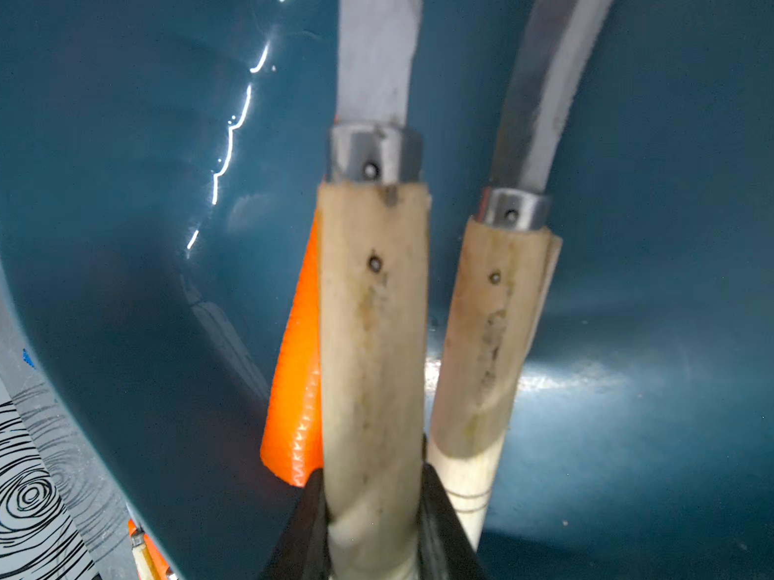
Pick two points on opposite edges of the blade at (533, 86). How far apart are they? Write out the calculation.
True size: about 1.4 cm
Edge pixels: (511, 78), (572, 100)
Size in pixels = sqrt((572 - 511)^2 + (100 - 78)^2) = 65 px
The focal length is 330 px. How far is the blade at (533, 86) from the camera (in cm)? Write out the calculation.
Distance = focal length * true size / size in pixels = 330 * 1.4 / 65 = 7.1 cm
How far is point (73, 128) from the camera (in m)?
0.101
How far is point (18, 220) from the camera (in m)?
0.111
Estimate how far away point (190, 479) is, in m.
0.134
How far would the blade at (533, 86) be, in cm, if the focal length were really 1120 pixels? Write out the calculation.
Distance = focal length * true size / size in pixels = 1120 * 1.4 / 65 = 24.1 cm
